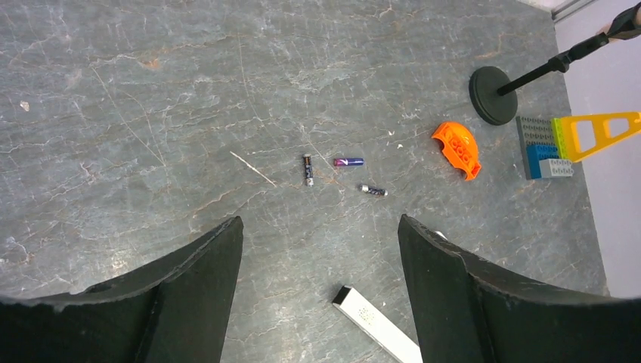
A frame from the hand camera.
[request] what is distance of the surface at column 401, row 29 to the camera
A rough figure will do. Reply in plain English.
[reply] 55 centimeters from the camera.
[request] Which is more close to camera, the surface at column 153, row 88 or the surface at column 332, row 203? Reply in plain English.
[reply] The surface at column 153, row 88 is nearer the lens.
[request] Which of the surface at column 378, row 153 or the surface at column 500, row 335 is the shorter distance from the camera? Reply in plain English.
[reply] The surface at column 500, row 335 is nearer the lens.
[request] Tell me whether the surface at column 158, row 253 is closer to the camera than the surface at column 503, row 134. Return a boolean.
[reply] true
